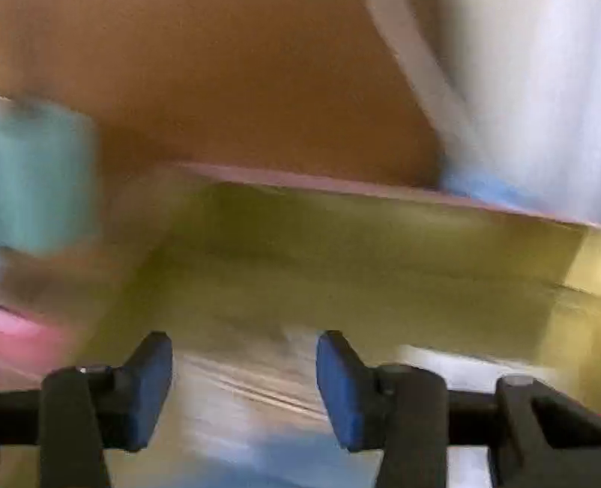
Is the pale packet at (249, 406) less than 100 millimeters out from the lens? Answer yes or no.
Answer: No
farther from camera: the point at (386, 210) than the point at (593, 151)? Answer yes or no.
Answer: No
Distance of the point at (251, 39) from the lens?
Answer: Estimated at 407 millimeters.
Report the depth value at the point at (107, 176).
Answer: The depth is 450 millimeters.
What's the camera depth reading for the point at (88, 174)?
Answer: 438 millimeters, roughly.
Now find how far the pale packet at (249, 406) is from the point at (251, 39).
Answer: approx 281 millimeters
